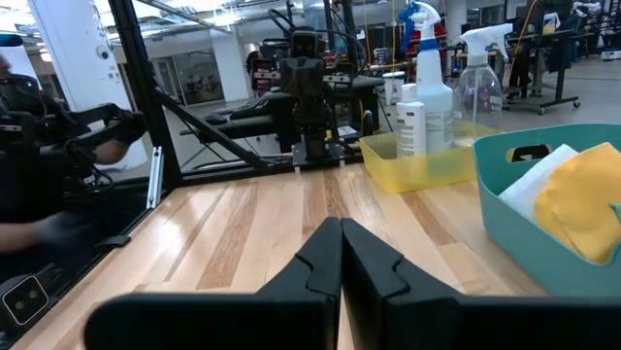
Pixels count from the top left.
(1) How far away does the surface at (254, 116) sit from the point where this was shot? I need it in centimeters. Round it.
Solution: 126 centimeters, roughly.
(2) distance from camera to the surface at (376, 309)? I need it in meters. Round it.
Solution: About 0.06 meters from the camera.
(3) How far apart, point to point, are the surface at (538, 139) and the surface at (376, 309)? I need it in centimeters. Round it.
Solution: Around 46 centimeters, point to point.
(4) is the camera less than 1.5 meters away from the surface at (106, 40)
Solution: no
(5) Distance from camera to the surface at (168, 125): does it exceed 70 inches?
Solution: no
